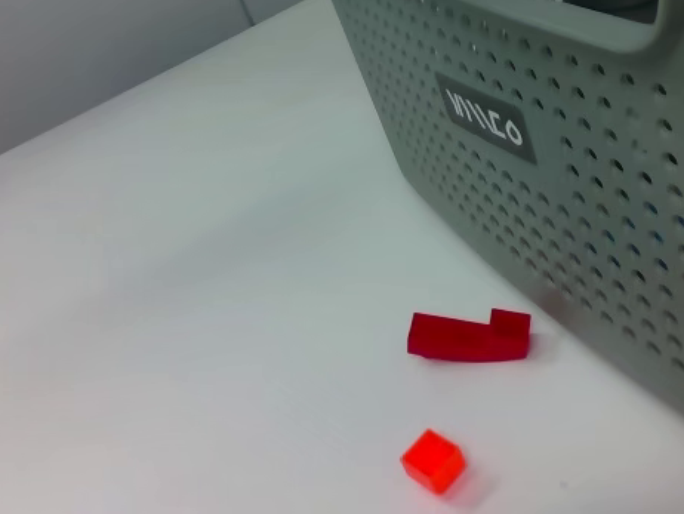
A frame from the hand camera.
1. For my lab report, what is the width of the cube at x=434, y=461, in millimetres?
Around 19 millimetres, I'd say.
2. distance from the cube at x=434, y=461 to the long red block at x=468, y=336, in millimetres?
The distance is about 59 millimetres.
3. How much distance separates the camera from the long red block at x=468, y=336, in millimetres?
I'd say 355 millimetres.
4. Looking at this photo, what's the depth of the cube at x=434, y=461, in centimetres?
Depth: 31.0 centimetres.
